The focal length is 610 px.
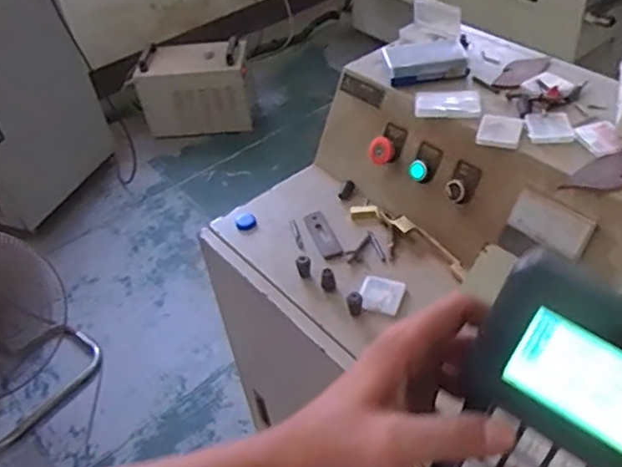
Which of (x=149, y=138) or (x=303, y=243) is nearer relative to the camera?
(x=303, y=243)

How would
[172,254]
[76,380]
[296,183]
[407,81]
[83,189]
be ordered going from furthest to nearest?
[83,189], [172,254], [76,380], [296,183], [407,81]

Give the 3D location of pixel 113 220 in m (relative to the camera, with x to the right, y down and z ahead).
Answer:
(-0.798, -0.054, 2.487)

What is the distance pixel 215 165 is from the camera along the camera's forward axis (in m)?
2.727

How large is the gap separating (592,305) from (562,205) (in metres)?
0.504

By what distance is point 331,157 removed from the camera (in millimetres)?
991

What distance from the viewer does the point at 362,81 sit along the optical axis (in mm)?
941

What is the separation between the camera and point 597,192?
70.2 centimetres

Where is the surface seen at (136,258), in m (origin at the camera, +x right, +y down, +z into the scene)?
(-0.657, 0.094, 2.320)

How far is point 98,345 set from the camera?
6.550 feet

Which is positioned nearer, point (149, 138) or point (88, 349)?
point (88, 349)

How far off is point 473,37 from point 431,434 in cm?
85.8

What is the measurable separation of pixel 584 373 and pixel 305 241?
0.650 m

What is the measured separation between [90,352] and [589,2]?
1950 millimetres

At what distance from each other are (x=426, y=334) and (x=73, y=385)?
1849 mm

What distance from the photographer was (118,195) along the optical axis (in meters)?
2.584

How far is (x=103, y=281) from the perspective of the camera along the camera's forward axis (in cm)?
222.7

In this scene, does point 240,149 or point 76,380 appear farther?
point 240,149

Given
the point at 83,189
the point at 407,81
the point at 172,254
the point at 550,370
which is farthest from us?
the point at 83,189

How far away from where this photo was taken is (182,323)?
200.6 centimetres

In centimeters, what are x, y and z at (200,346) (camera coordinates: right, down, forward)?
(-35.3, 36.1, 196.6)

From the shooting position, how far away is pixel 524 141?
76.9cm

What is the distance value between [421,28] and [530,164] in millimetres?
388
